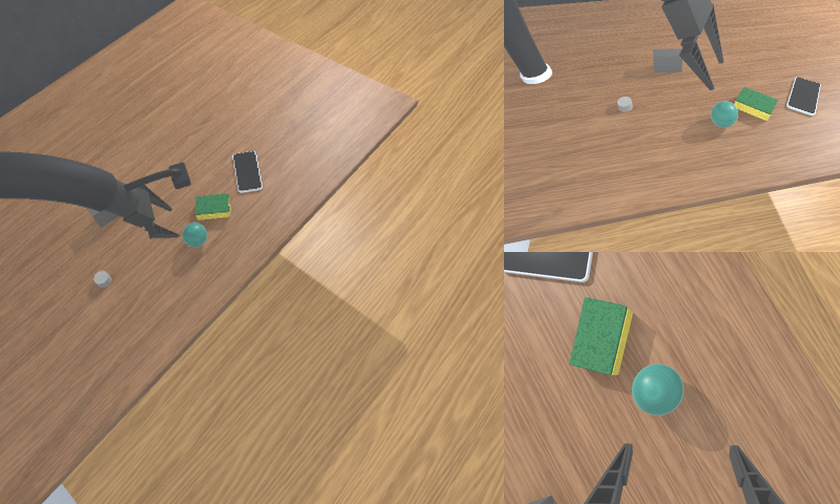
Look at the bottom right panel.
Q1. Range to the phone at (x=550, y=265)? No need to be exact.
A1. 354 mm.

Q2. Can you tell how far the sponge at (x=601, y=336) is from the camera? No need to be exact.
A2. 319 mm.

Q3. What's the z-distance of the ball at (x=658, y=389) from the camera? No need to be exact.
A3. 272 mm.

Q4. Could you estimate how far the surface at (x=720, y=457) is from the camera? No need to be exact.
A4. 327 mm.

Q5. Which one is closer up, the surface at (x=526, y=308) or the surface at (x=806, y=350)?
A5. The surface at (x=526, y=308).

Q6. Pick the nearer of the surface at (x=655, y=441) and the surface at (x=757, y=277).
A6. The surface at (x=655, y=441).

Q7. How far is the ball at (x=658, y=389) away from the surface at (x=810, y=466)? No need to be exact.
A7. 227 mm.

